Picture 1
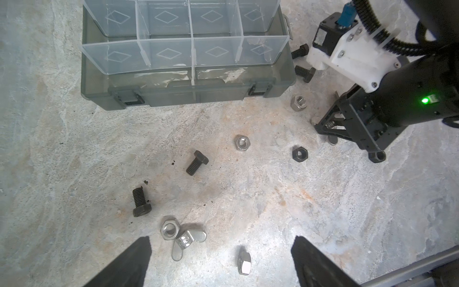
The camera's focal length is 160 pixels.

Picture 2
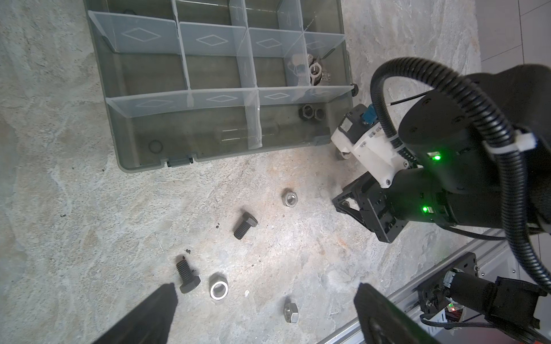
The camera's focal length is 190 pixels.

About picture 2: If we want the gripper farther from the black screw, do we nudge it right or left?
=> right
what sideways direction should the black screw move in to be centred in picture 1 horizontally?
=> left
